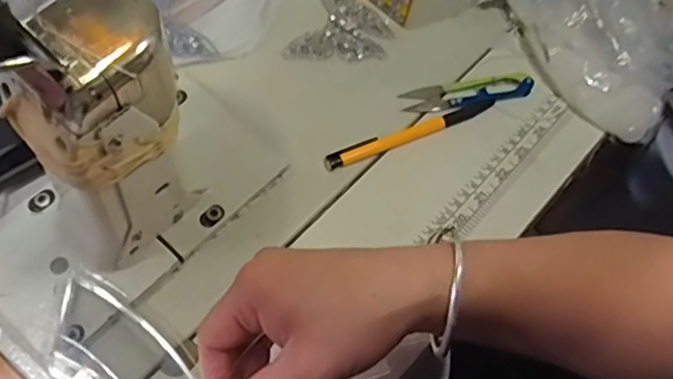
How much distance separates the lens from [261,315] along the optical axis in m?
0.294

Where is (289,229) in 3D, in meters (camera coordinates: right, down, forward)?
(-0.033, 0.028, 0.443)

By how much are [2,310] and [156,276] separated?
0.091 meters

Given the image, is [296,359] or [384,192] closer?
[296,359]

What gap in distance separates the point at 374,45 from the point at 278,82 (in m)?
0.084

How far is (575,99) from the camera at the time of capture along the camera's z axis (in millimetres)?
488

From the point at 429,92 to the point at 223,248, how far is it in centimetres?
20.0

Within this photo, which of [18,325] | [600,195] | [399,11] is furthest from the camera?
[600,195]

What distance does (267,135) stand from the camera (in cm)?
47.0

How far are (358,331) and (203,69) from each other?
0.271 m

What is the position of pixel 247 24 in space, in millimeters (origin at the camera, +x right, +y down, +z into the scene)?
(-68, -126, 498)

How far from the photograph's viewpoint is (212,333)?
303 millimetres

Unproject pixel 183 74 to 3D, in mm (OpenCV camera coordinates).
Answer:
(-113, -85, 479)

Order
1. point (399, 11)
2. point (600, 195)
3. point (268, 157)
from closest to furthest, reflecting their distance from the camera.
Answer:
point (268, 157)
point (399, 11)
point (600, 195)

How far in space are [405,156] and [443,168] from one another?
0.032m

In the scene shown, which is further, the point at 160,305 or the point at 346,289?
the point at 160,305

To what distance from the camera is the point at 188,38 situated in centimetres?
48.3

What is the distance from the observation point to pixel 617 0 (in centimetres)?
44.4

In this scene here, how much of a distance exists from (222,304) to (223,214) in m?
0.143

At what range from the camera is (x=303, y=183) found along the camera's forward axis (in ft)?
1.494

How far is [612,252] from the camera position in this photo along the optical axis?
343mm

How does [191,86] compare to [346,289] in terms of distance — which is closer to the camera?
[346,289]

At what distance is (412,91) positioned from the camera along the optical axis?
49.9 cm
